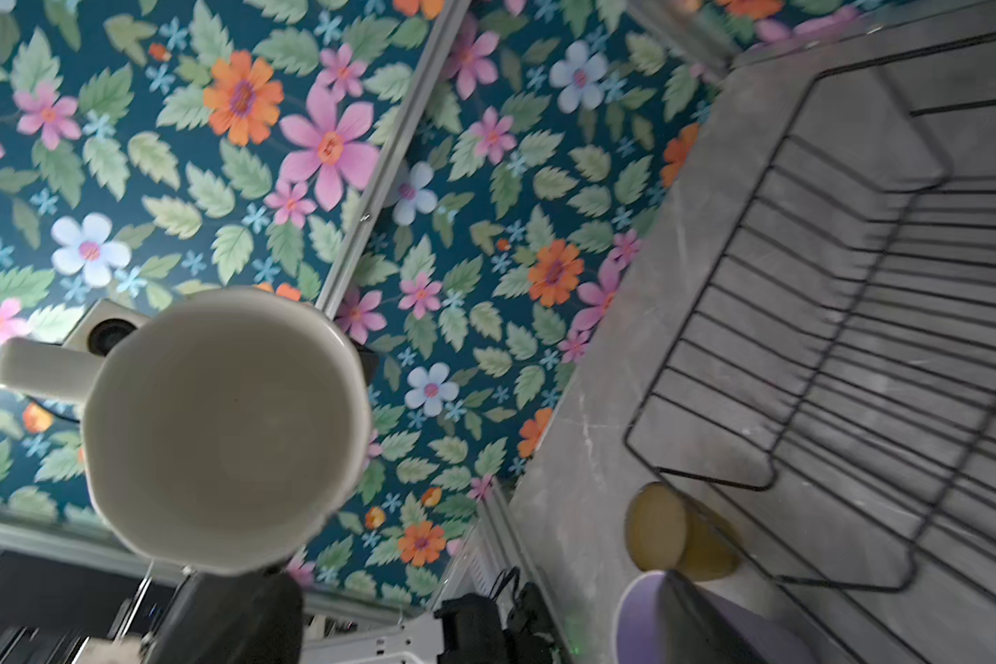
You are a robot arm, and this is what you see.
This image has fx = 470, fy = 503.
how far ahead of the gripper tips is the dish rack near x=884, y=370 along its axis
The dish rack near x=884, y=370 is 0.255 meters ahead.
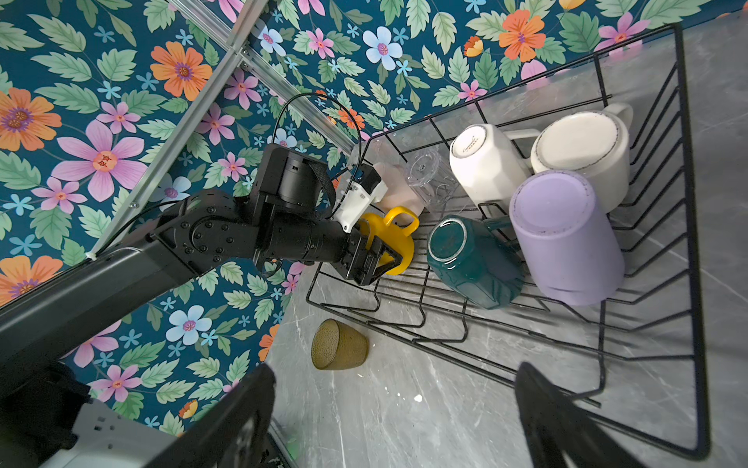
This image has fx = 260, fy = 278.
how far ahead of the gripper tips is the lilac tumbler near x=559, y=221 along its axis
The lilac tumbler near x=559, y=221 is 0.118 meters ahead.
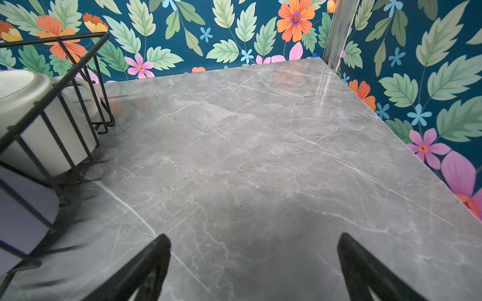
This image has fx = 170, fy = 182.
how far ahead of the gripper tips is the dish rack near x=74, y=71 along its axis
The dish rack near x=74, y=71 is 0.107 meters ahead.
